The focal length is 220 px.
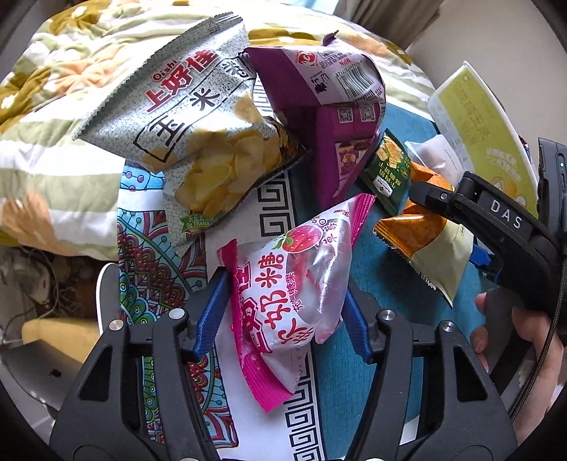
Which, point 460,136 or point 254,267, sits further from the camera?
point 460,136

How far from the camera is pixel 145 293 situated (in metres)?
0.11

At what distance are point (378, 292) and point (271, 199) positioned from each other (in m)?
0.11

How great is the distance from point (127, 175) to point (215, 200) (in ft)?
0.28

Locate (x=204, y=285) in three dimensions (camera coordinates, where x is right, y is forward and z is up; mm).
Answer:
(-50, 127, -43)

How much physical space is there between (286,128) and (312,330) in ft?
0.37

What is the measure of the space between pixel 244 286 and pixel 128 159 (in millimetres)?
86

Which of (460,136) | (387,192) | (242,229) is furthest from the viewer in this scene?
(460,136)

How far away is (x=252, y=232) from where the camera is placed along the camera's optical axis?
14.6 cm

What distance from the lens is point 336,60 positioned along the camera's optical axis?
3.97 inches

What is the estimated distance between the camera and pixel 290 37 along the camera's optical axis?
0.53 meters

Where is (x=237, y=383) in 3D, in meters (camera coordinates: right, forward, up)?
(-0.030, 0.112, -0.109)

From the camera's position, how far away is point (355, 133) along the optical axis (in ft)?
0.40

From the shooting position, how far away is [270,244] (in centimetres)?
10.5

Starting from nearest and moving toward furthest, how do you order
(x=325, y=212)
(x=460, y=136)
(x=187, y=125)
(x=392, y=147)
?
(x=187, y=125) < (x=325, y=212) < (x=392, y=147) < (x=460, y=136)

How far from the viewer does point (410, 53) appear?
37.81 inches

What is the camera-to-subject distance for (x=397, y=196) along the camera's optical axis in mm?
187

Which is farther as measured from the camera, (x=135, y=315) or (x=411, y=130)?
(x=411, y=130)

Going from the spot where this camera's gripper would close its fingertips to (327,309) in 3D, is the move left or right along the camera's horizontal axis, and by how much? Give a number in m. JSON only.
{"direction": "right", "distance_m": 0.019}

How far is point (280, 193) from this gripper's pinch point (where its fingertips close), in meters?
0.06

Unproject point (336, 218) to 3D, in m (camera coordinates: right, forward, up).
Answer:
(0.026, 0.106, 0.000)

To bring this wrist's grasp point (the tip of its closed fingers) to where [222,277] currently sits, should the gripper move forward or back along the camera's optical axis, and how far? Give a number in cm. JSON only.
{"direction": "back", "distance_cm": 3.2}

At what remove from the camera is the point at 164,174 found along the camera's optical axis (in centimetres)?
9.6

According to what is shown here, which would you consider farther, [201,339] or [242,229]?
[242,229]

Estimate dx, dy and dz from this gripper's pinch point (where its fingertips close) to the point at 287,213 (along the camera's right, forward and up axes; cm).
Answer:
(0.4, 2.7, 3.8)

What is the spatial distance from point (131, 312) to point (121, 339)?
60mm
